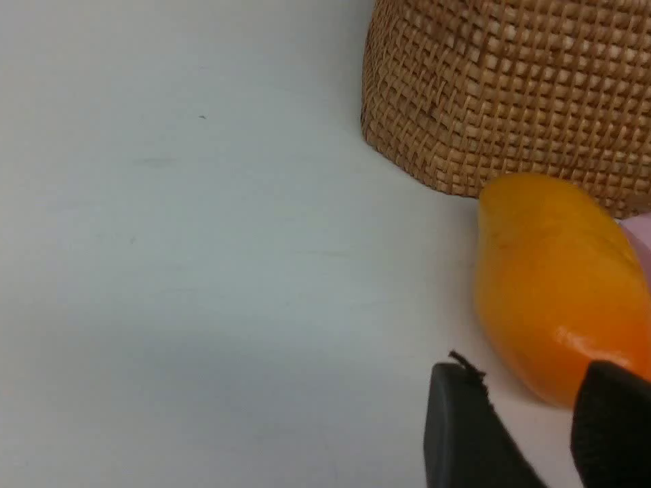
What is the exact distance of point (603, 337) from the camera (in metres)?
0.211

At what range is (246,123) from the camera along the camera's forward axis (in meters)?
0.353

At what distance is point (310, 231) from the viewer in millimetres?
299

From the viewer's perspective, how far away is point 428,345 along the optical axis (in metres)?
0.262

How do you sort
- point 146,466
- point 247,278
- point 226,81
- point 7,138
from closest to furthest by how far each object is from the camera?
1. point 146,466
2. point 247,278
3. point 7,138
4. point 226,81

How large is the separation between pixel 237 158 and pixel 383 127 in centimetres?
8.2

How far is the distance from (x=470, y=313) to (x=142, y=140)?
19.0cm

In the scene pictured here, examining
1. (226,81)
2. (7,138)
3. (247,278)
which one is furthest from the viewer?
(226,81)

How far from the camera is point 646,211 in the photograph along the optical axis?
32.2cm

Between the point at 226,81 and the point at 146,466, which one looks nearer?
the point at 146,466

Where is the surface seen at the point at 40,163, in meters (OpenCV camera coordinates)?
(-0.141, -0.040, 0.297)

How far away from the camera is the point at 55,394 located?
21.4cm

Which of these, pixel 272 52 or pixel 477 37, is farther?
pixel 272 52

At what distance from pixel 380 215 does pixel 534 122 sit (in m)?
0.086

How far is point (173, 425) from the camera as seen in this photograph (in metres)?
0.214

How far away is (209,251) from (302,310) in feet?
0.170

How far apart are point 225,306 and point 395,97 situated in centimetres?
14.8

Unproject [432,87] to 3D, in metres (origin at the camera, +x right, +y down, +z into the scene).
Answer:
(0.053, -0.077, 0.307)

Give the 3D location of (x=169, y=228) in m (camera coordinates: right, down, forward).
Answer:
(-0.073, -0.007, 0.282)

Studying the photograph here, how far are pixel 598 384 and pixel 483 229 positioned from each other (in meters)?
0.163

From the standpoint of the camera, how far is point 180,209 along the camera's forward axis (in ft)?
0.957

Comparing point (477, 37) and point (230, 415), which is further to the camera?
point (477, 37)

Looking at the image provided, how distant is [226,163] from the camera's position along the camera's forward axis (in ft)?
1.064
